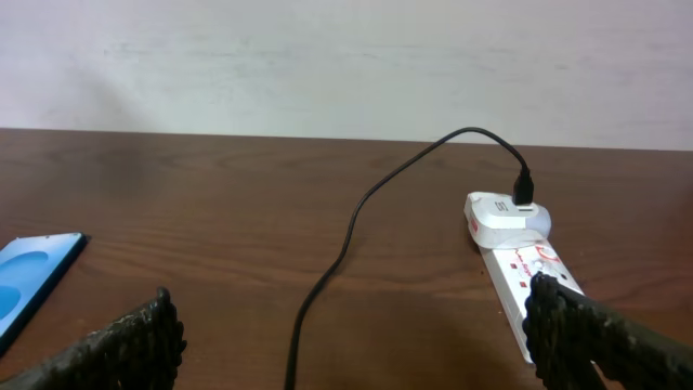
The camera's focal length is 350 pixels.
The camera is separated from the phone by 34 centimeters.
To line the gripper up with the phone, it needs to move 30 centimeters left.
